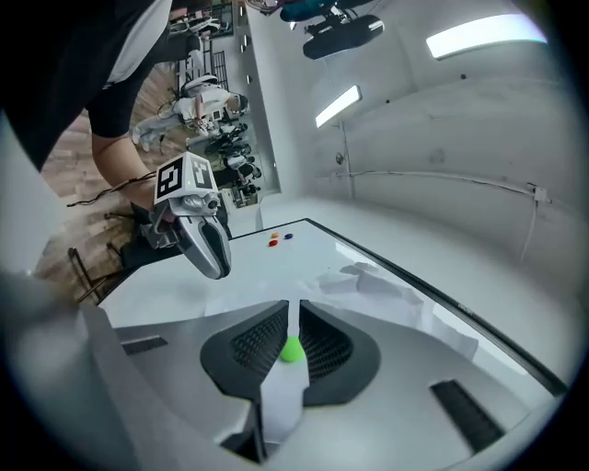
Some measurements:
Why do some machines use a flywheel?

A flywheel stores rotational energy and helps keep a machine's speed steady.

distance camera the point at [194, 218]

19.0 centimeters.

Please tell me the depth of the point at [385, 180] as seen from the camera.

158.9 centimeters.

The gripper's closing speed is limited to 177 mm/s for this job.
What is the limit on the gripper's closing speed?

The gripper's closing speed is limited to 177 mm/s.

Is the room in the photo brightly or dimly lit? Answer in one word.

Brightly

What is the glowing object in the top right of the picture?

A ceiling light

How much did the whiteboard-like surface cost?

The photo can't show what that surface cost.

